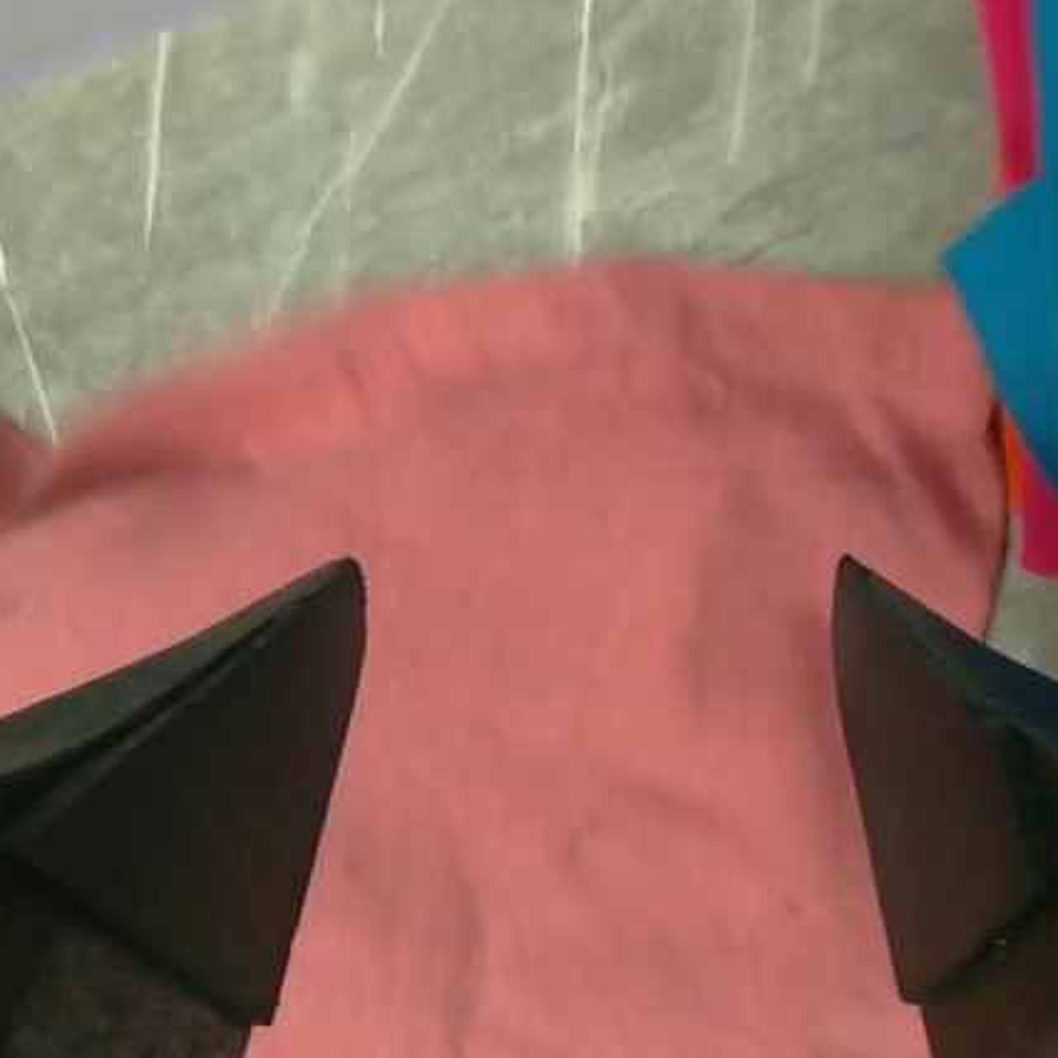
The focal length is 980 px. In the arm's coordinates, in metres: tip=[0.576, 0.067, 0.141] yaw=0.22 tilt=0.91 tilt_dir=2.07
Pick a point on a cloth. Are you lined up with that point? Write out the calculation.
Cloth: pixel (599, 480)
Spot straight below the gripper: (750, 533)
Error right in the picture ≈ -0.041 m
Error up in the picture ≈ 0.012 m
Picture right, in the arm's axes = (cos(yaw), sin(yaw)) = (cos(0.22), sin(0.22)) = (0.976, 0.218)
Picture up, in the arm's axes = (-sin(yaw), cos(yaw)) = (-0.218, 0.976)
Move = error right * picture right + error up * picture up = -0.041 * (0.976, 0.218) + 0.012 * (-0.218, 0.976) = (-0.043, 0.003) m
Goal = tip + move = (0.576, 0.067) + (-0.043, 0.003) = (0.533, 0.070) m
Length of the move = sqrt((-0.043)^2 + 0.003^2) = 0.043 m
Lined up (within 0.02 m)? 0.043 >= 0.02, so no
